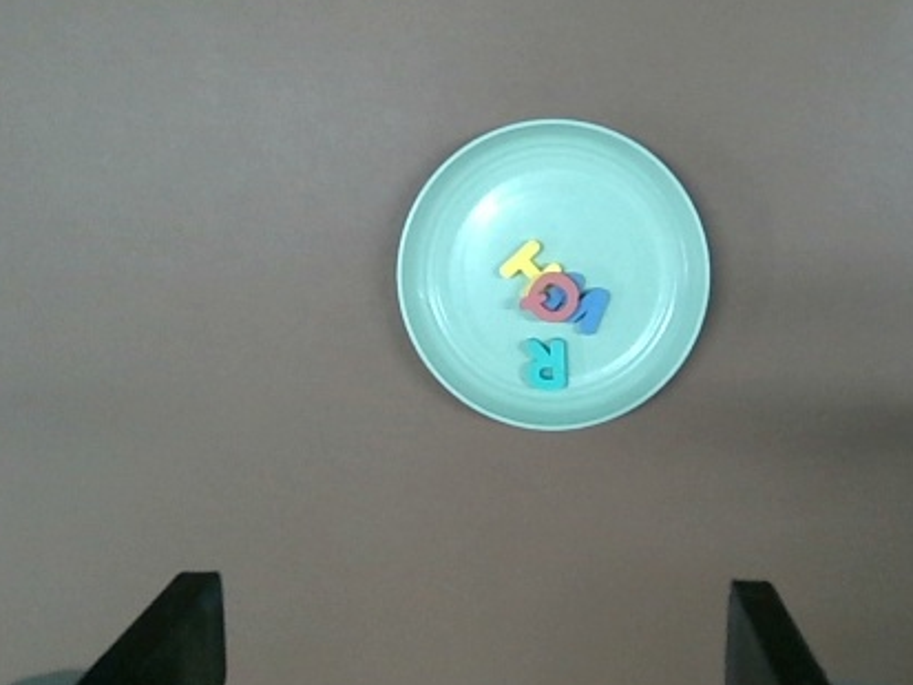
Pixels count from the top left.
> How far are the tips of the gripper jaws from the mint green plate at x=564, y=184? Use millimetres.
420 mm
